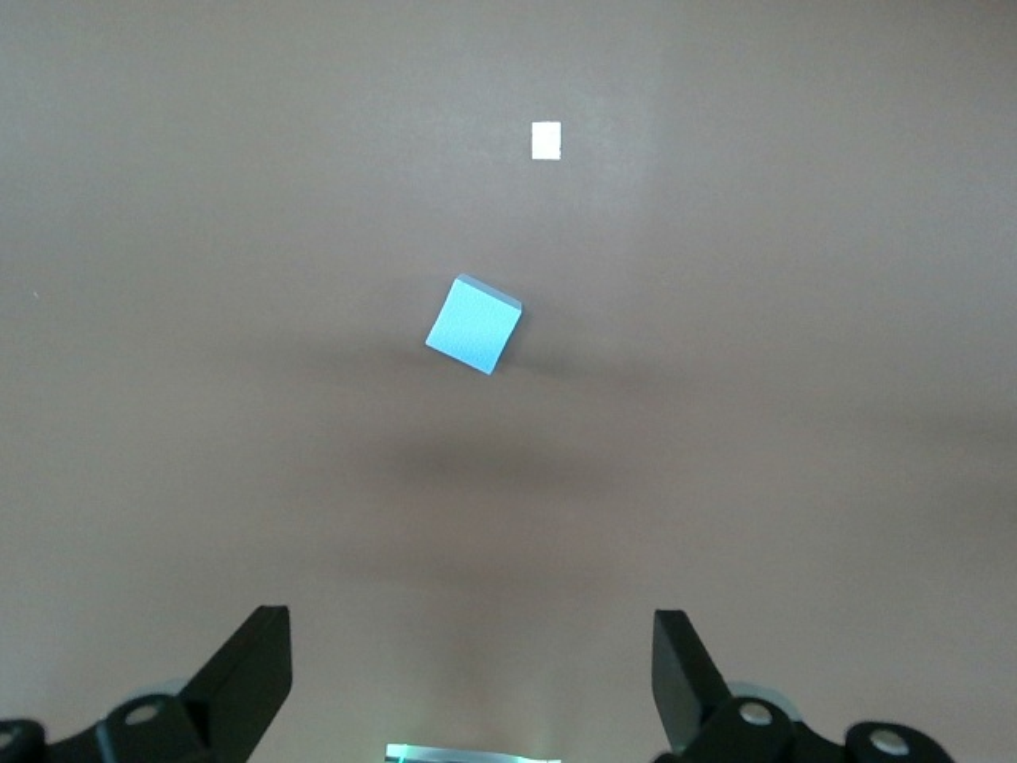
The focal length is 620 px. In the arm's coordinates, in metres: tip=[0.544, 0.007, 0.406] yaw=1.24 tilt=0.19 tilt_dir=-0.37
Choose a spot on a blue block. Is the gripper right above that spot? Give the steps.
Blue block: pixel (479, 317)
Where the gripper would land: (503, 342)
Error right in the image: about -0.019 m
Error up in the image: about 0.021 m
Image right, in the arm's axes = (cos(yaw), sin(yaw)) = (cos(1.24), sin(1.24)) = (0.325, 0.946)
Image up, in the arm's axes = (-sin(yaw), cos(yaw)) = (-0.946, 0.325)
Move = error right * image right + error up * image up = -0.019 * (0.325, 0.946) + 0.021 * (-0.946, 0.325) = (-0.026, -0.011) m
New position = tip + move = (0.544, 0.007) + (-0.026, -0.011) = (0.518, -0.004) m
Length of the move = sqrt((-0.026)^2 + (-0.011)^2) = 0.028 m
Lined up (within 0.02 m)? 0.028 >= 0.02, so no
